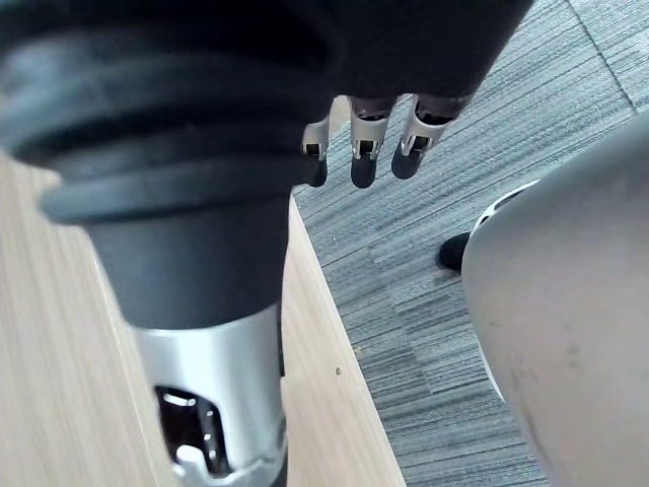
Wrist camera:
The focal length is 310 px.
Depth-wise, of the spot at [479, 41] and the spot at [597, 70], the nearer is the spot at [479, 41].
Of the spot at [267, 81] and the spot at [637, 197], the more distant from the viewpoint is the spot at [637, 197].
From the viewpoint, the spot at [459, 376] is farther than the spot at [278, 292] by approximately 49.1 cm.
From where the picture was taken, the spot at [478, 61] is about 8.0 cm away.
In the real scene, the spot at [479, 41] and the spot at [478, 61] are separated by 1.1 cm, point to point.
